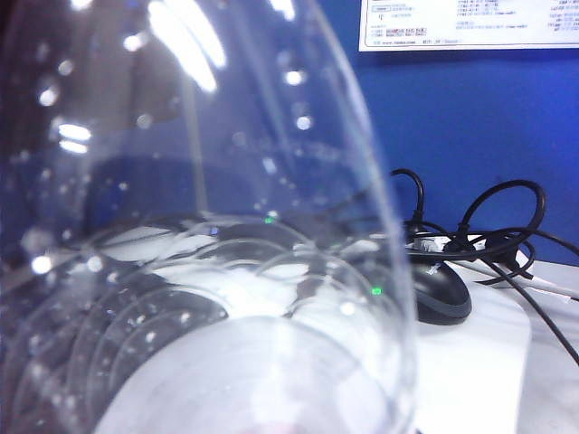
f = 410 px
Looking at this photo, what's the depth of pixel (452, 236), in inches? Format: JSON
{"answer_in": 14.7}
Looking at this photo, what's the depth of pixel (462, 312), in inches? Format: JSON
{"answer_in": 10.8}
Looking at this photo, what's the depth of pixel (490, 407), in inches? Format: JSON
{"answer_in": 8.6}
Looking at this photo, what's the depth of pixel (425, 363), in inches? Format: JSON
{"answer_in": 9.9}
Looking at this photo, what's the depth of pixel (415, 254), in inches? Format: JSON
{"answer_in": 11.7}
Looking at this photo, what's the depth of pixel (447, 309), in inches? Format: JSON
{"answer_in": 10.8}
